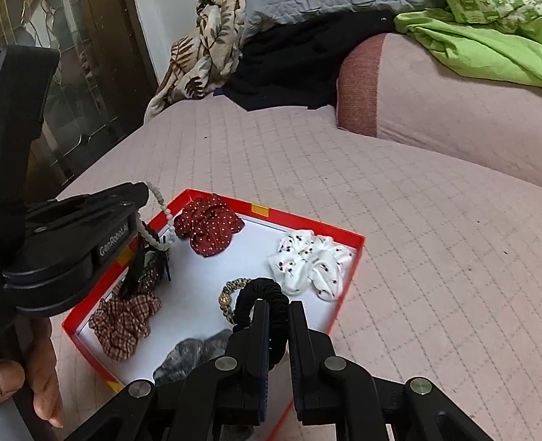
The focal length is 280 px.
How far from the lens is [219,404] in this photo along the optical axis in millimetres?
63

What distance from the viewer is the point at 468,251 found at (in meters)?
0.288

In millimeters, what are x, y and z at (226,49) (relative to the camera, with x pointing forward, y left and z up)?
(660, 122, 472)

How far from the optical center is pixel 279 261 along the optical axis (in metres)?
0.265

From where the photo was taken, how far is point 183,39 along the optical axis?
2.221 feet

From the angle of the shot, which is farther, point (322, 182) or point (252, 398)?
point (322, 182)

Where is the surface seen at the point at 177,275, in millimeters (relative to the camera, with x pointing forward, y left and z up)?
(312, 110, -64)

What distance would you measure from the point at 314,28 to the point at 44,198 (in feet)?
3.400

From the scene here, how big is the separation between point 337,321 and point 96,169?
0.671 m

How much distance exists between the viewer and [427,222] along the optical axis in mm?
331

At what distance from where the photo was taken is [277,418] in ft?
0.618

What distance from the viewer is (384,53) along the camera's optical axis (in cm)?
47.0

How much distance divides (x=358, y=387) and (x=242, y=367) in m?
0.035

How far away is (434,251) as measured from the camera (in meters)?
0.298

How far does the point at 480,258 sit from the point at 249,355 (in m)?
0.334

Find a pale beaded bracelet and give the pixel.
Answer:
(154, 218)

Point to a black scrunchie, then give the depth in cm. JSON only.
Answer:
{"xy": [270, 290], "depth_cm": 13.4}

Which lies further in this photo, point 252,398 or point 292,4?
point 292,4

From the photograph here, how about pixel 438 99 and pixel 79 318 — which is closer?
pixel 79 318
